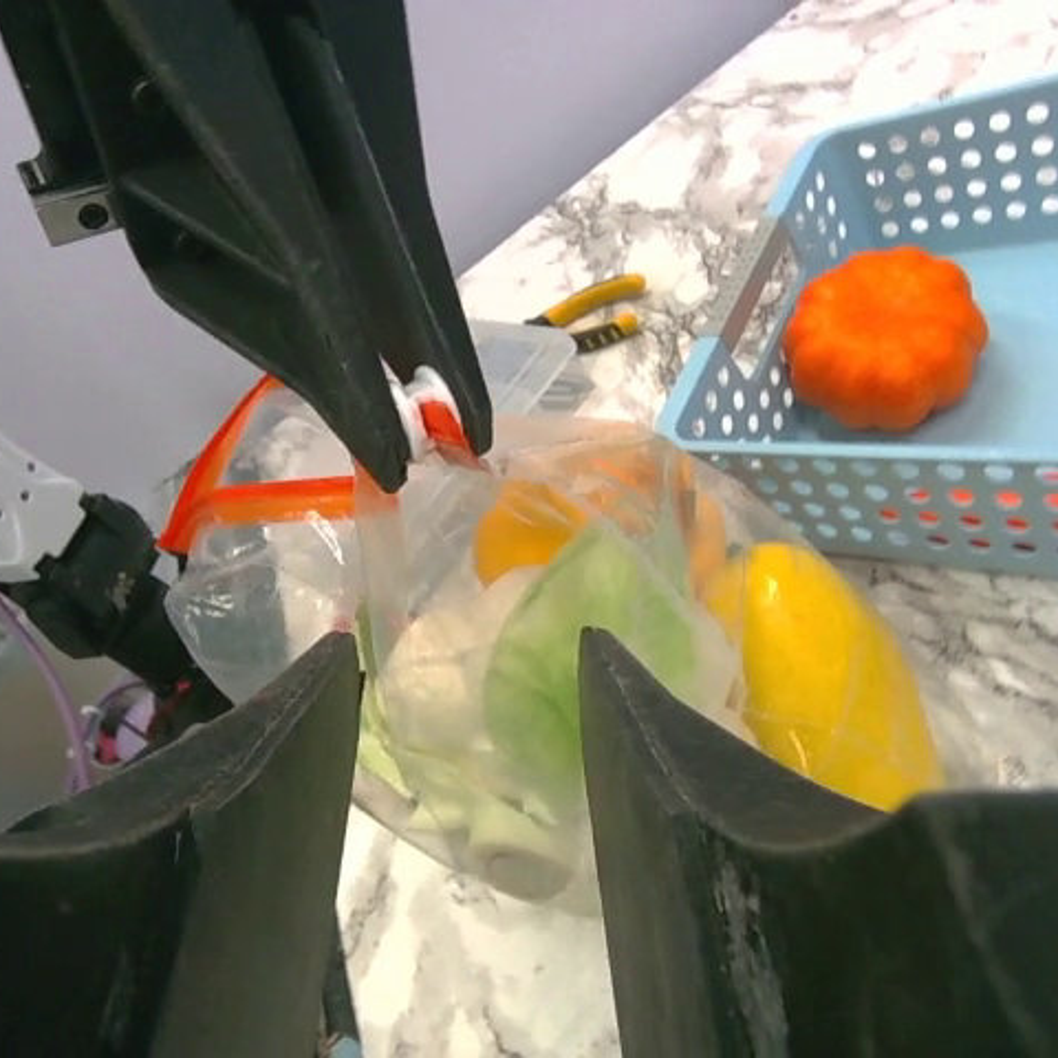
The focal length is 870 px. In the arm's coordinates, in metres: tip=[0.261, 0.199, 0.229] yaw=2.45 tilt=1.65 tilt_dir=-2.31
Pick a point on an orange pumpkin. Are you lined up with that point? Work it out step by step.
Orange pumpkin: at (884, 336)
Going straight down, the gripper lands at: (824, 998)
Gap right in the picture ≈ 0.107 m
Gap up in the picture ≈ 0.225 m
Picture right, in the arm's axes = (cos(yaw), sin(yaw)) = (cos(2.45), sin(2.45)) = (-0.770, 0.638)
Picture up, in the arm's axes = (-sin(yaw), cos(yaw)) = (-0.638, -0.770)
Move = gap right · picture right + gap up · picture up = 0.107 · (-0.770, 0.638) + 0.225 · (-0.638, -0.770) = (-0.226, -0.105) m
New position = tip + move = (0.261, 0.199) + (-0.226, -0.105) = (0.035, 0.094) m
Distance to move = √((-0.226)² + (-0.105)²) = 0.249 m
Lined up (within 0.02 m)? 0.249 ≥ 0.02, so no
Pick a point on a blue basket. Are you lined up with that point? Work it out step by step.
Blue basket: at (1056, 186)
Going straight down, the gripper lands at: (824, 998)
Gap right in the picture ≈ 0.204 m
Gap up in the picture ≈ 0.298 m
Picture right, in the arm's axes = (cos(yaw), sin(yaw)) = (cos(2.45), sin(2.45)) = (-0.770, 0.638)
Picture up, in the arm's axes = (-sin(yaw), cos(yaw)) = (-0.638, -0.770)
Move = gap right · picture right + gap up · picture up = 0.204 · (-0.770, 0.638) + 0.298 · (-0.638, -0.770) = (-0.347, -0.099) m
New position = tip + move = (0.261, 0.199) + (-0.347, -0.099) = (-0.086, 0.100) m
Distance to move = √((-0.347)² + (-0.099)²) = 0.361 m
Lined up (within 0.02 m)? 0.361 ≥ 0.02, so no
